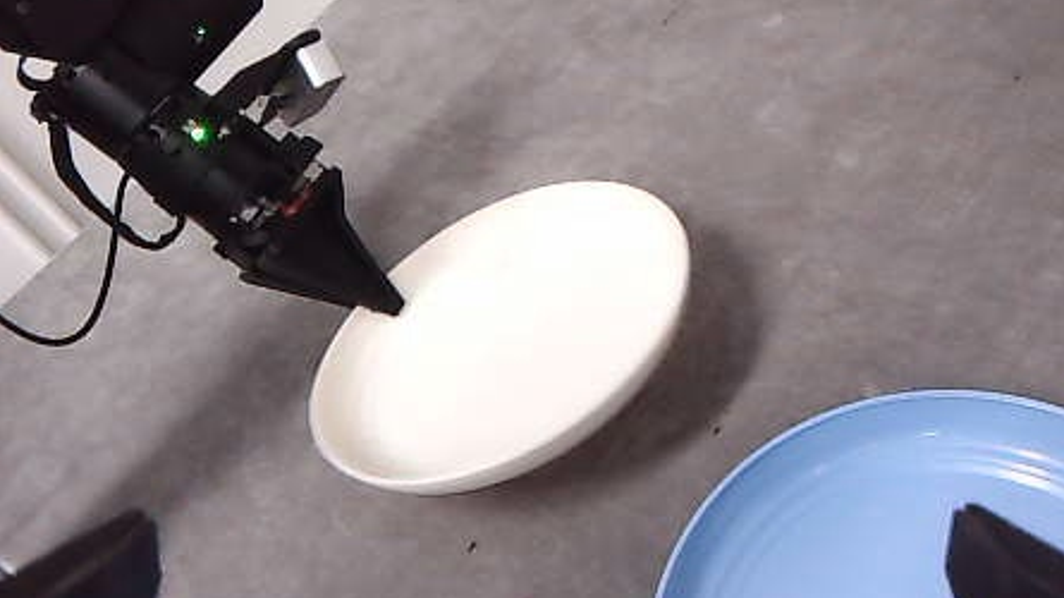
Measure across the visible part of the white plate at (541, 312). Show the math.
Physical size ≈ 19.1 cm
Edges: (337, 466), (672, 214)
Size in the image = √((672 − 337)² + (466 − 214)²) = 419 px
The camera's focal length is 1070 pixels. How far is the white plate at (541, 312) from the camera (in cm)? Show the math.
Depth = focal length × physical size / size in the image = 1070 × 19.1 / 419 = 48.8 cm
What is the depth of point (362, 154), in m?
0.724
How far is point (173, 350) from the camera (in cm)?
66.9
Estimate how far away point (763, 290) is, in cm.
50.9
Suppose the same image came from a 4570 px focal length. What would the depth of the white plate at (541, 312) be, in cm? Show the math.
Depth = focal length × physical size / size in the image = 4570 × 19.1 / 419 = 208.3 cm
